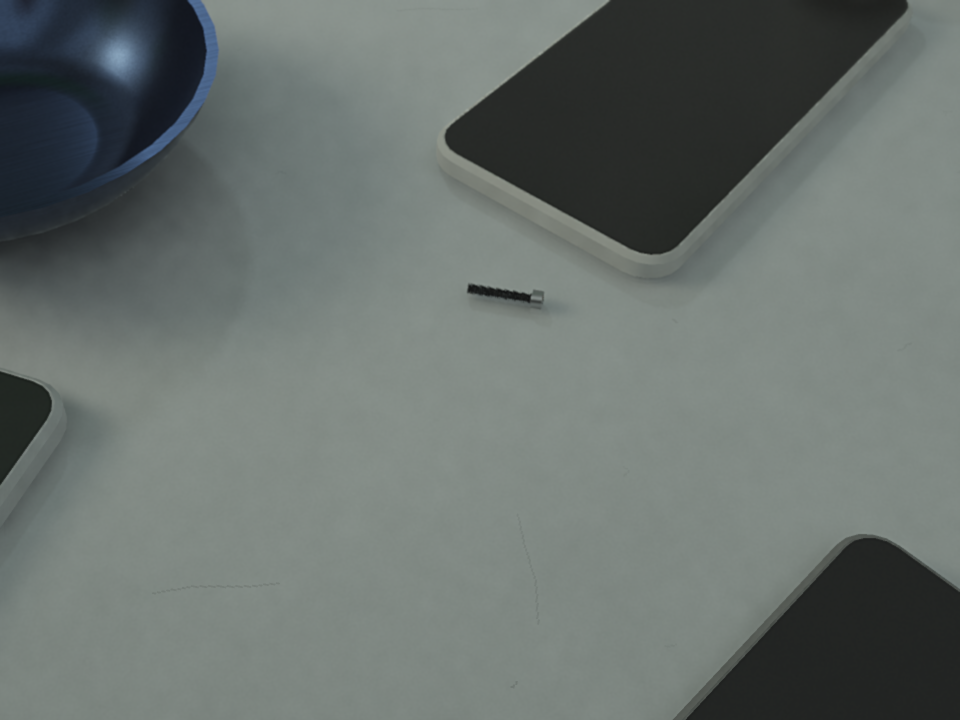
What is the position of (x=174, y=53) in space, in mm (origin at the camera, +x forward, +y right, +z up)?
(345, -83, 83)

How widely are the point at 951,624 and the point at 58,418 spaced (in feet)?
0.635

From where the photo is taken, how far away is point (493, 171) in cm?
33.9

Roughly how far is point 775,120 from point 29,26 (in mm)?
214

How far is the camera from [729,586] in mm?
270

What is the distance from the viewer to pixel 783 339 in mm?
317

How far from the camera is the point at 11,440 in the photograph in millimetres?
273

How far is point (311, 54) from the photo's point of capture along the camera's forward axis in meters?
0.382

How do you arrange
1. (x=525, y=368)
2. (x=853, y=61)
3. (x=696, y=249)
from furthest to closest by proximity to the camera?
1. (x=853, y=61)
2. (x=696, y=249)
3. (x=525, y=368)

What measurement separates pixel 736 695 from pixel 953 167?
0.191 meters

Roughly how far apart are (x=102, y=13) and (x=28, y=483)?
5.96 inches

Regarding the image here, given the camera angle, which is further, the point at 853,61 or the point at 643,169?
the point at 853,61

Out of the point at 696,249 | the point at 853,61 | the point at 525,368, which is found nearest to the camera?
the point at 525,368

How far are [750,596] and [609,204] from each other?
114 millimetres

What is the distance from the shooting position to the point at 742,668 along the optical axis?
248 millimetres

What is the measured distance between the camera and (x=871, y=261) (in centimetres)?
33.7

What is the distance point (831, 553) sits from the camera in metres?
0.268

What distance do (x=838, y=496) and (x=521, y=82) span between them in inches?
5.99

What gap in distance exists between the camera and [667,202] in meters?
0.335

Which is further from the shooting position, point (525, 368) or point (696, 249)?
point (696, 249)

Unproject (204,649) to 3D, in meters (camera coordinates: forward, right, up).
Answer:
(0.253, -0.055, -0.058)

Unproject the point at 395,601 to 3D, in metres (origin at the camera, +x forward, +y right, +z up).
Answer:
(0.263, -0.017, -0.050)

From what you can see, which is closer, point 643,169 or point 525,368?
point 525,368
